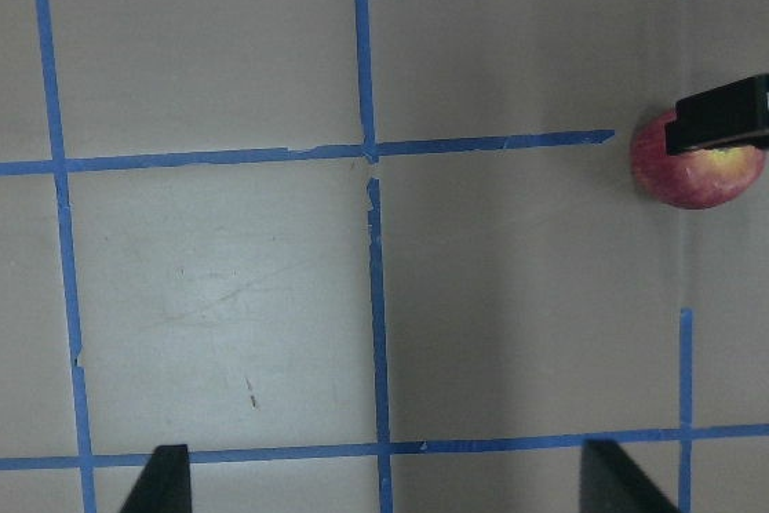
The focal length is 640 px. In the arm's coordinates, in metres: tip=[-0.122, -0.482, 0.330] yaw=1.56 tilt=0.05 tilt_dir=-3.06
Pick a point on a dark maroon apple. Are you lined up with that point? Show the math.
Dark maroon apple: at (703, 178)
Going straight down, the gripper lands at: (353, 272)
Gap right in the picture ≈ 0.232 m
Gap up in the picture ≈ 0.069 m
Picture right, in the arm's axes = (cos(yaw), sin(yaw)) = (cos(1.56), sin(1.56)) = (0.011, 1.000)
Picture up, in the arm's axes = (-sin(yaw), cos(yaw)) = (-1.000, 0.011)
Move = gap right · picture right + gap up · picture up = 0.232 · (0.011, 1.000) + 0.069 · (-1.000, 0.011) = (-0.066, 0.233) m
Target = tip + move = (-0.122, -0.482) + (-0.066, 0.233) = (-0.188, -0.249) m
Distance to move = √((-0.066)² + 0.233²) = 0.242 m
Lined up (within 0.02 m)? 0.242 ≥ 0.02, so no
